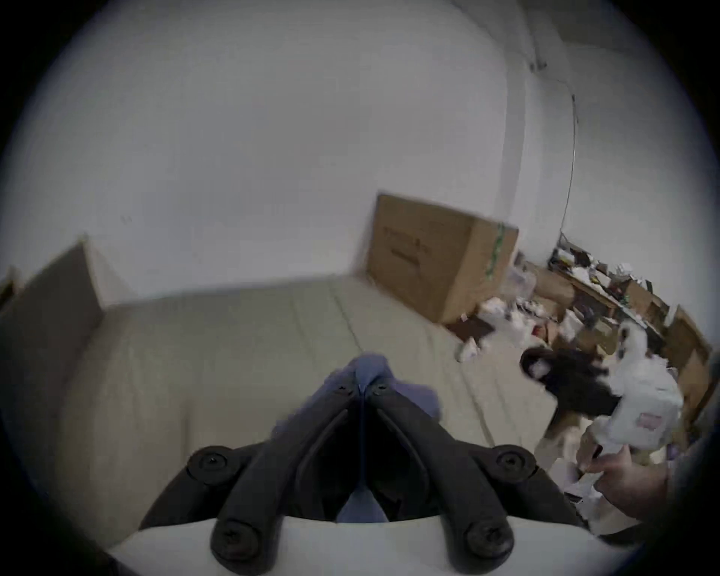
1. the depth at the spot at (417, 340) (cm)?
The camera is 75.9 cm from the spot at (417, 340).
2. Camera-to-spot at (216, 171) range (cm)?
I'd estimate 66.1 cm.
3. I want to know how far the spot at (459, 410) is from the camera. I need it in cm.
Around 49.0 cm.
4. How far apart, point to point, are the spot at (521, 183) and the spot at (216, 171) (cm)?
approx 245.9 cm
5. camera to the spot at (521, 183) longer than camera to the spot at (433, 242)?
yep
